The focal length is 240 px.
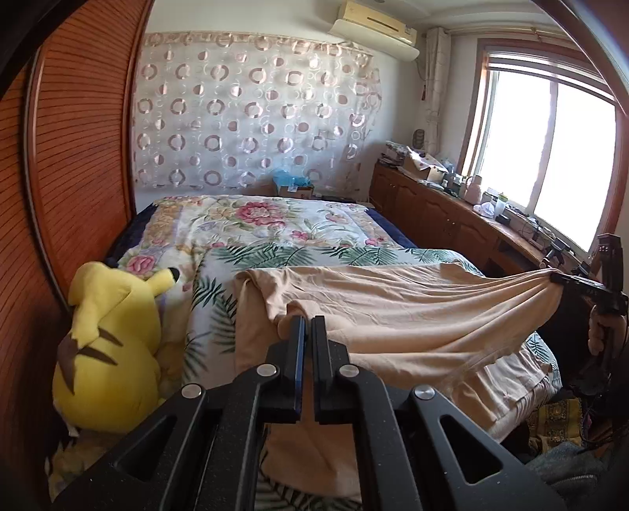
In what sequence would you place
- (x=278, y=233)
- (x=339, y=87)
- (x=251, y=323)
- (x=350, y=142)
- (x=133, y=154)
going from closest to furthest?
(x=251, y=323) < (x=278, y=233) < (x=133, y=154) < (x=339, y=87) < (x=350, y=142)

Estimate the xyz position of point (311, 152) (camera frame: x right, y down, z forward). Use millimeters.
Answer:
(31, -973, 1960)

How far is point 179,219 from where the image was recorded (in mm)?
997

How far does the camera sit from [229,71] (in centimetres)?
135.9

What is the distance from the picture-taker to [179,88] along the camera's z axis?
1305mm

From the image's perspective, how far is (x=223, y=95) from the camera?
146.6cm

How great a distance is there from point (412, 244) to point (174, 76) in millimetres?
2088

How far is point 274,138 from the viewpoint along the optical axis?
1812 mm

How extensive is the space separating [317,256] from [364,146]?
195.0 cm

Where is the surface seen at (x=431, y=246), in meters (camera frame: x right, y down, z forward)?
(0.908, -0.131, 1.621)

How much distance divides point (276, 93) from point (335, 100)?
503 millimetres

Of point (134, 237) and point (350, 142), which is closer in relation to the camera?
point (134, 237)

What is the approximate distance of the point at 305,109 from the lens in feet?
5.654

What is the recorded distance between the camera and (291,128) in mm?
1798

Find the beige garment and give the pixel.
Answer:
(413,306)

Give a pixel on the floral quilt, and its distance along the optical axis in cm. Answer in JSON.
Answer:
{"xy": [274, 220], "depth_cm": 119.6}

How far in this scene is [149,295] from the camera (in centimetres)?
46.6

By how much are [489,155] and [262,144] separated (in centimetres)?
191.0

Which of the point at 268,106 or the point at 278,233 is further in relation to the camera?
the point at 268,106
